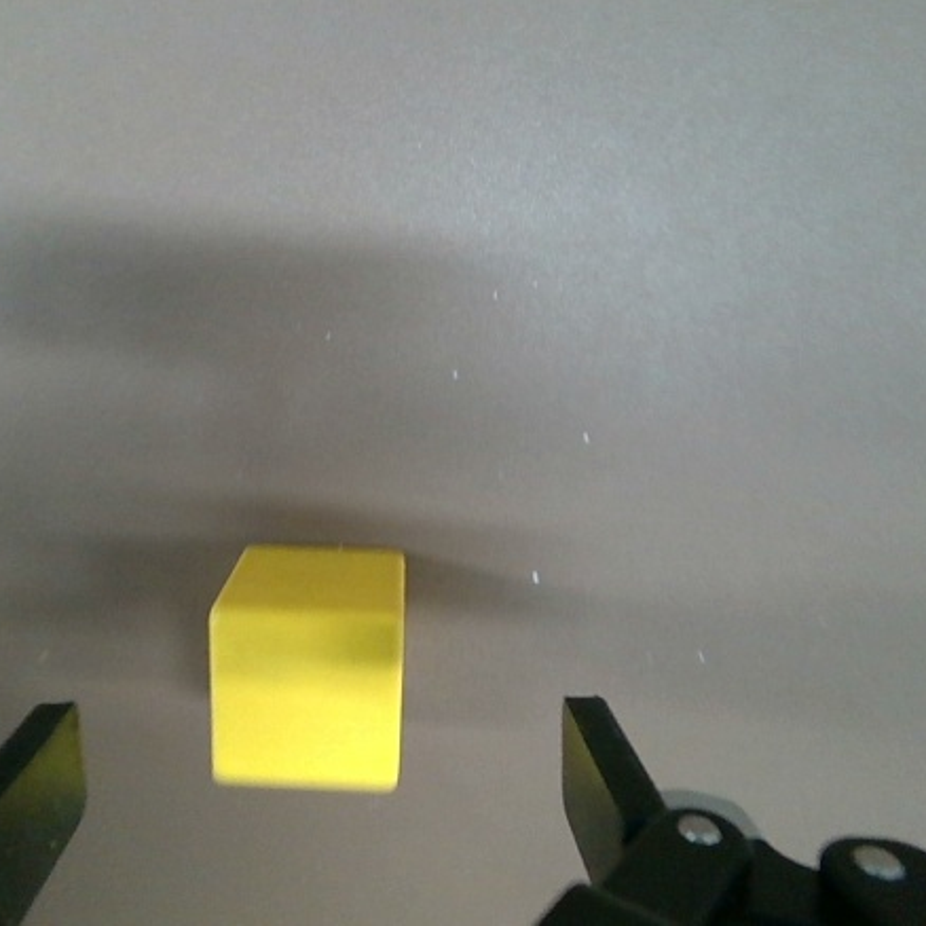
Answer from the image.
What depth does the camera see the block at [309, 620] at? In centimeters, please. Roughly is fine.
About 21 centimeters.
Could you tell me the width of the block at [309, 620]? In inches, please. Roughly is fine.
It measures about 2 inches.
